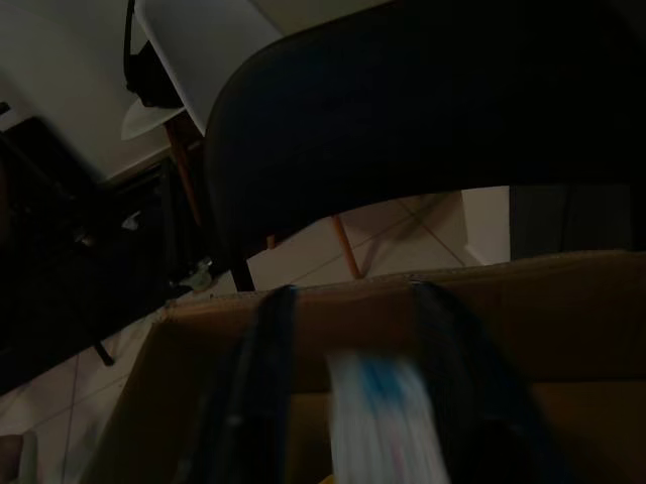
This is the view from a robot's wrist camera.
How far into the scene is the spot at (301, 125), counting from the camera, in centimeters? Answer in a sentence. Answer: The camera is separated from the spot at (301, 125) by 39.1 cm.
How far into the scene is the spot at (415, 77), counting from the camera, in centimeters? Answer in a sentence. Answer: The camera is separated from the spot at (415, 77) by 35.5 cm.
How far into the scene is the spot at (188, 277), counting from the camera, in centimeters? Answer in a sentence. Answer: The camera is separated from the spot at (188, 277) by 123.6 cm.
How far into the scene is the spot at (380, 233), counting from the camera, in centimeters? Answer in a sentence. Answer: The camera is separated from the spot at (380, 233) by 114.5 cm.
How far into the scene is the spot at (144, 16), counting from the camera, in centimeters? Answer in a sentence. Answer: The camera is separated from the spot at (144, 16) by 83.8 cm.
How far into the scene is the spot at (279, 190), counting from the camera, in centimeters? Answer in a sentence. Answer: The camera is separated from the spot at (279, 190) by 41.2 cm.
